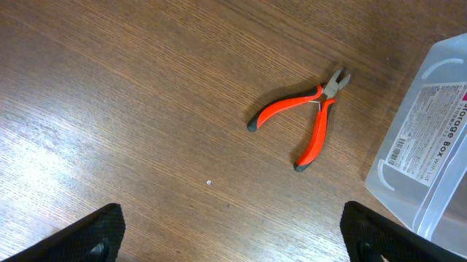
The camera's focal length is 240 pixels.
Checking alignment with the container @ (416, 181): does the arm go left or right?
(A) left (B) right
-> B
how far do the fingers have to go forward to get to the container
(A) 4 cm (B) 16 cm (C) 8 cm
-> C
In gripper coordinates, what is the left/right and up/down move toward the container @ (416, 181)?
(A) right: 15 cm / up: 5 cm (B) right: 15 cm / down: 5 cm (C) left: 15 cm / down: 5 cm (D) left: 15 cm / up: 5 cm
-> B
